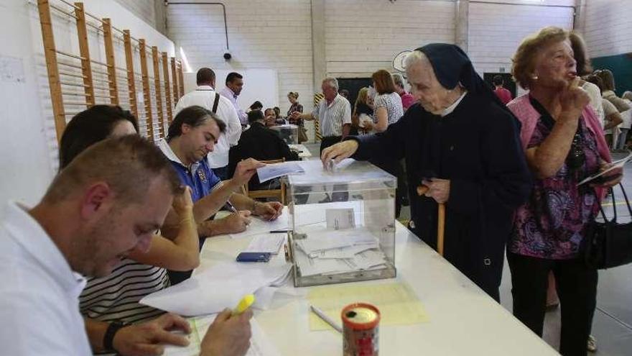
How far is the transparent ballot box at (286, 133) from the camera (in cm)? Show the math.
Edge pixels: (270, 128), (298, 128)
Physical size ≈ 38.2 cm
Size in pixels = 298 - 270 = 28 px
Focal length ≈ 400 px
Distance from the camera = focal length × physical size / size in pixels = 400 × 38.2 / 28 = 545.7 cm
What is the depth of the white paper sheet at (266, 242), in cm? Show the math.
Edge pixels: (242, 252), (285, 234)
Physical size ≈ 18.1 cm
Size in pixels = √((285 - 242)² + (252 - 234)²) = 47 px
Distance from the camera = focal length × physical size / size in pixels = 400 × 18.1 / 47 = 154.0 cm
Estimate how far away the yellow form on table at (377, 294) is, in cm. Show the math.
Edge pixels: (308, 317), (425, 309)
Physical size ≈ 33.1 cm
Size in pixels = √((425 - 308)² + (317 - 309)²) = 117 px
Distance from the camera = focal length × physical size / size in pixels = 400 × 33.1 / 117 = 113.2 cm
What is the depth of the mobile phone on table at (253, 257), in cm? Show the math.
Edge pixels: (236, 257), (270, 257)
Physical size ≈ 12.0 cm
Size in pixels = 270 - 236 = 34 px
Distance from the camera = focal length × physical size / size in pixels = 400 × 12.0 / 34 = 141.2 cm
